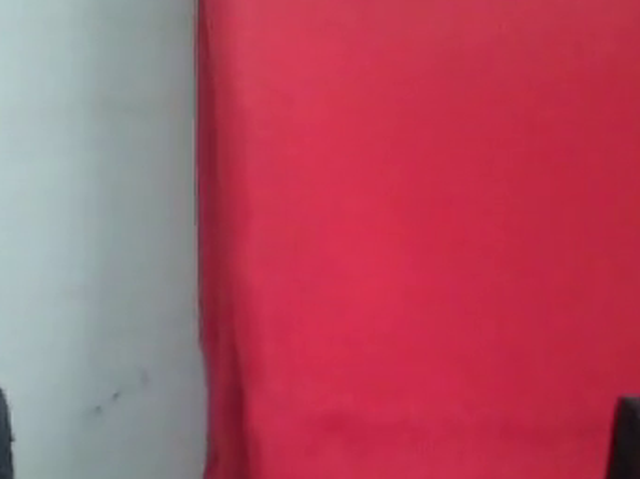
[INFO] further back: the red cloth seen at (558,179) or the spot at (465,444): The red cloth seen at (558,179).
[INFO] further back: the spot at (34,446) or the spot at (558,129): The spot at (558,129).
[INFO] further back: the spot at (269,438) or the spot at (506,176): The spot at (506,176).
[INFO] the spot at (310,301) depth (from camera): 168 mm.
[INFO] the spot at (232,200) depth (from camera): 176 mm.
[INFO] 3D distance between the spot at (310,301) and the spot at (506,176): 50 mm.
